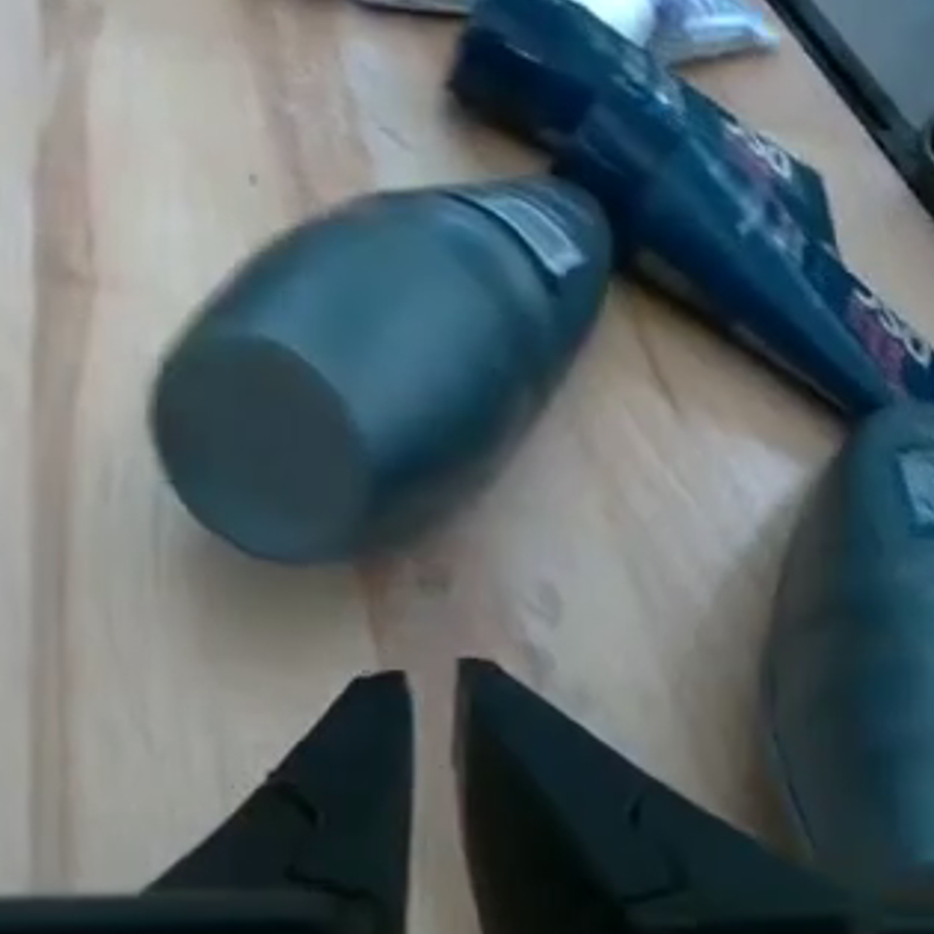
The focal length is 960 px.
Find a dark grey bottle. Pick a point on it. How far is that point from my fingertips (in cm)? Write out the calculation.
Where the fingertips would meet: at (426, 693), depth ≈ 11.0 cm
Dark grey bottle: at (366, 366), depth ≈ 11.5 cm
Forward = object depth - fingertip depth = 11.5 - 11.0 = 0.5 cm
Right of the fingertips ≈ -0.7 cm
Down from the fingertips ≈ -3.8 cm
Straight-line distance = √(forward² + right² + down²) = √(0.5² + (-0.7)² + (-3.8)²) = 3.9 cm
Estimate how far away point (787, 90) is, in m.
0.287
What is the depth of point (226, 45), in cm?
22.8
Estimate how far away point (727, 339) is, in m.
0.206
